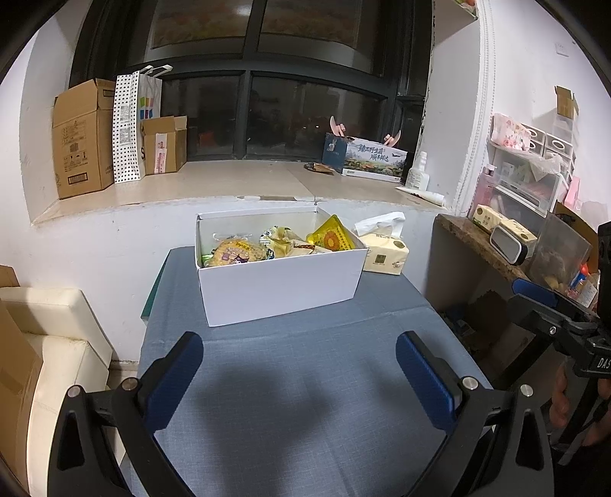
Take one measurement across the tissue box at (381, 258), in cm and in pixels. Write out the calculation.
Real size ≈ 9.0 cm
Edge pixels: (380, 272), (385, 235)
Size in pixels = √((385 − 380)² + (272 − 235)²) = 37 px
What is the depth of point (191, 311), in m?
0.385
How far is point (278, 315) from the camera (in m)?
0.410
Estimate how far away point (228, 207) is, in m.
0.539
